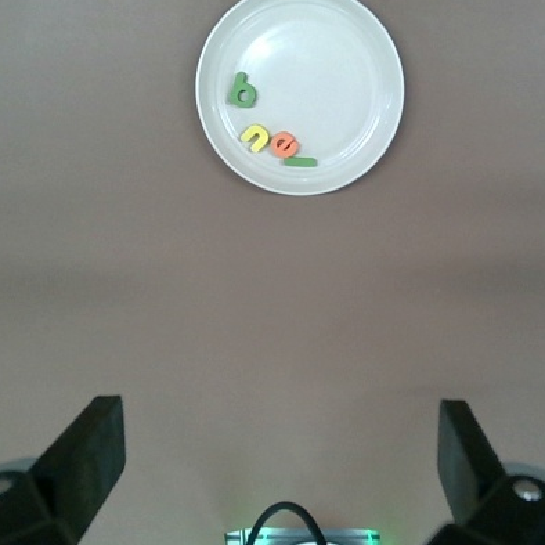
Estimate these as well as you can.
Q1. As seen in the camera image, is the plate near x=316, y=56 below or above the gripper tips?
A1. In the camera image, the plate near x=316, y=56 is above the gripper tips.

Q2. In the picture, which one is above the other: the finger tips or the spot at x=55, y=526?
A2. The finger tips appear above the spot at x=55, y=526 in the picture.

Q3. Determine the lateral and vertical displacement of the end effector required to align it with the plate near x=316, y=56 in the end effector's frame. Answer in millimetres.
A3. Move 9 mm right and 173 mm up.

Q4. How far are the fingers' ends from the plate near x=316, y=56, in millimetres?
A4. That's about 417 mm.

